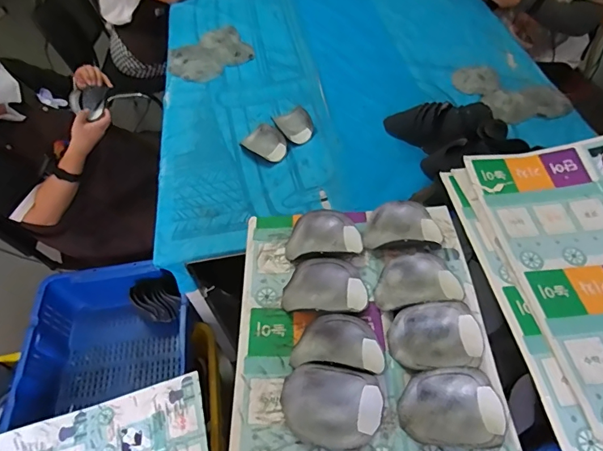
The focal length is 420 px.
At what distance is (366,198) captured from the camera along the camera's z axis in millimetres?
1065

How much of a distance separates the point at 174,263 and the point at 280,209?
291 millimetres

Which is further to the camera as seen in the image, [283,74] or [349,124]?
[283,74]

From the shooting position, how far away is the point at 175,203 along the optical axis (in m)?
1.117

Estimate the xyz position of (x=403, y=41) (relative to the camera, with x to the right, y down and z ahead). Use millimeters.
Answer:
(363, -654, 1508)

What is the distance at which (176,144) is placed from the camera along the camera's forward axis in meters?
1.275

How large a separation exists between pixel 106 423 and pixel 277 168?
0.759 metres

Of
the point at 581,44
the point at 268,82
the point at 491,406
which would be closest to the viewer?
the point at 491,406

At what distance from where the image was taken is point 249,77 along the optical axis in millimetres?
1421

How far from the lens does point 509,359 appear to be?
623 millimetres

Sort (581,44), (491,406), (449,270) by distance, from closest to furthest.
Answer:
(491,406)
(449,270)
(581,44)

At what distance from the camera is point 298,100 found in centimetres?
134.5

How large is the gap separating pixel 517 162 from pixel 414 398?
53.2 centimetres

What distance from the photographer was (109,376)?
1216mm

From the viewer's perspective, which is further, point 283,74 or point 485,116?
point 283,74

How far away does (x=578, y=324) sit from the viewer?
0.643 metres

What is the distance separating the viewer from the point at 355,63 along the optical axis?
1449 mm

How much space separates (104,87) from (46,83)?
0.825 feet

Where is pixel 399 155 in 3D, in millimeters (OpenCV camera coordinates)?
(268, -191, 1148)

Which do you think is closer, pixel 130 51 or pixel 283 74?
pixel 283 74

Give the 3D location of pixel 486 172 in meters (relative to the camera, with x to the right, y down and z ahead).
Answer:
(0.368, -0.105, 0.834)

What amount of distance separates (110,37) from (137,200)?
3.807ft

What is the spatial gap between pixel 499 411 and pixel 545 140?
2.712 feet
